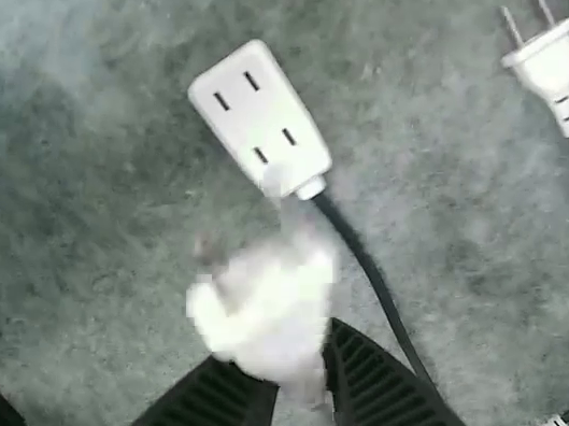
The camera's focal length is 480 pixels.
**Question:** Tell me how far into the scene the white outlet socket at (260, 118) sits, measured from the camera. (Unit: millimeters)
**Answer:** 160 mm.

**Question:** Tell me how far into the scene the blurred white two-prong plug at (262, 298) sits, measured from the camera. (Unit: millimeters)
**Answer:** 105 mm.

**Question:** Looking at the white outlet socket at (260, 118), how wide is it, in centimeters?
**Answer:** 3.0 cm.

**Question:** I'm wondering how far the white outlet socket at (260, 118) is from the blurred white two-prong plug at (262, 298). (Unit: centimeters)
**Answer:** 7.8 cm.

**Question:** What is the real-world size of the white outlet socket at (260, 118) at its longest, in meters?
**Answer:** 0.056 m.

